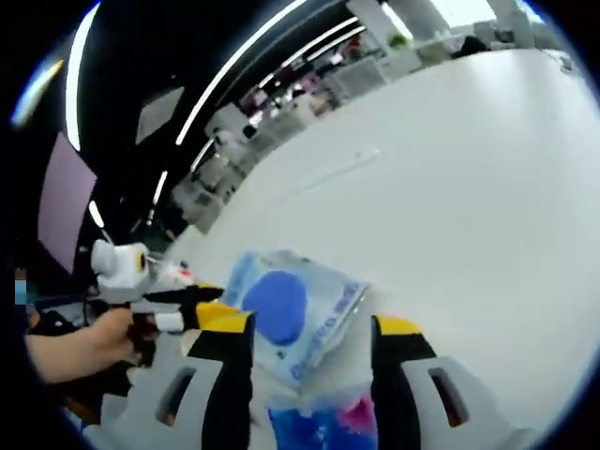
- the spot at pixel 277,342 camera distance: 164 mm
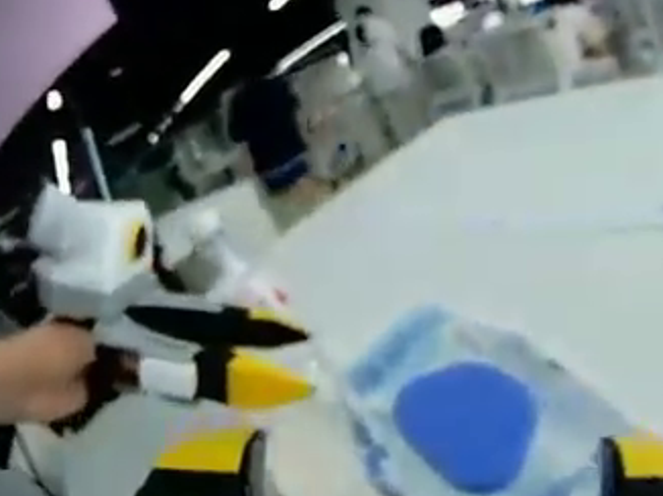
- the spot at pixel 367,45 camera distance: 3334 mm
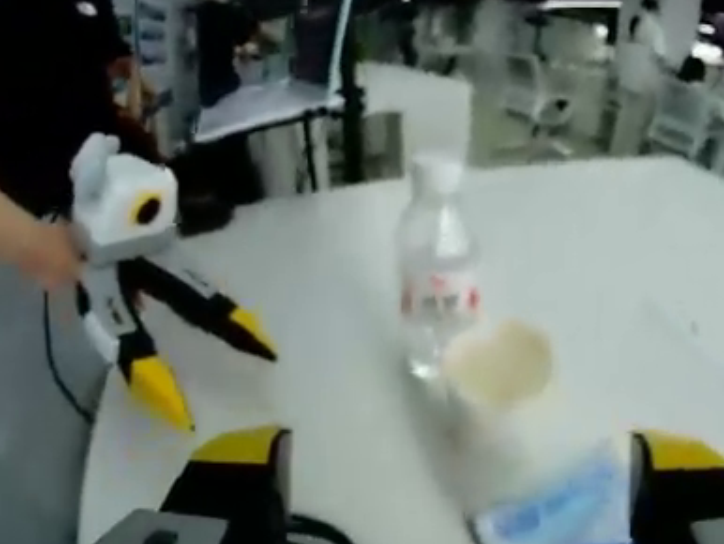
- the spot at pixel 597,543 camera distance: 161 mm
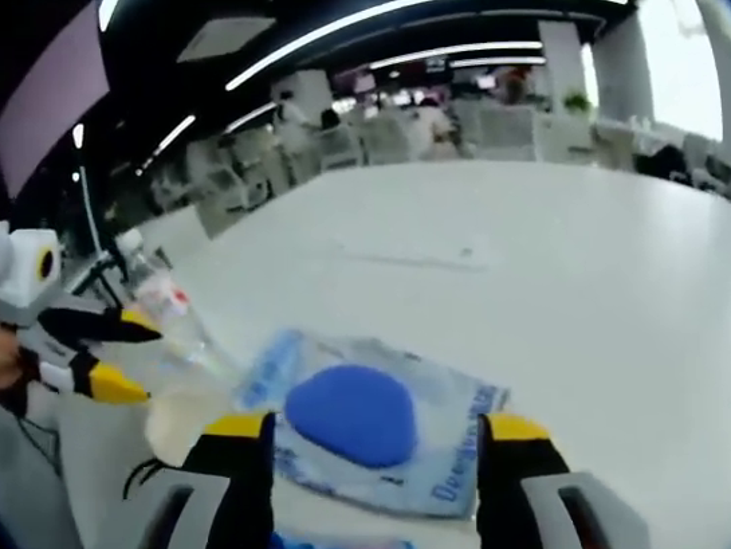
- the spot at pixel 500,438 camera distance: 74 mm
